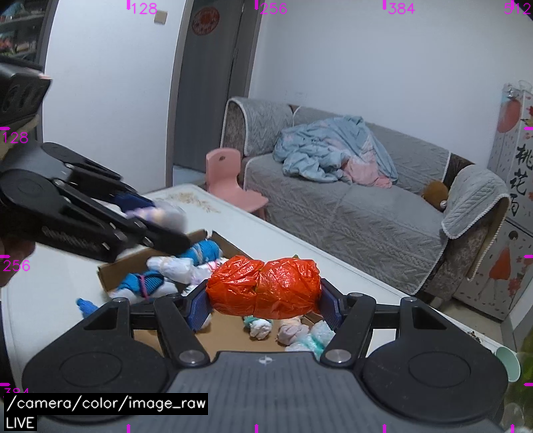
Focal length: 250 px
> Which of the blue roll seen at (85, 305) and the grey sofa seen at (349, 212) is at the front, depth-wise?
the blue roll
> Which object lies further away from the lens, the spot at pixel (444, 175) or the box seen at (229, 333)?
the spot at pixel (444, 175)
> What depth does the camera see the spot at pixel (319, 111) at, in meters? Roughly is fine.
1.68 m
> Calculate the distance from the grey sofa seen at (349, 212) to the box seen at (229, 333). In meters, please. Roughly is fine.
0.97 m
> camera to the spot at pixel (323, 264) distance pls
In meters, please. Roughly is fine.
0.51 m
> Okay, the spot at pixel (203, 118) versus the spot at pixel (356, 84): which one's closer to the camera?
the spot at pixel (356, 84)
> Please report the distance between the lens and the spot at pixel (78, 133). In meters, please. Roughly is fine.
0.99 m
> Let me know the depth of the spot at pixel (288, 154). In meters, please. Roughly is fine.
1.40 m
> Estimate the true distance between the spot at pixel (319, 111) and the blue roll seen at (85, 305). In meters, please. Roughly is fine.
1.84 m
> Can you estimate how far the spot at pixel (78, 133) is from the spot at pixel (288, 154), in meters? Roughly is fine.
1.23 m
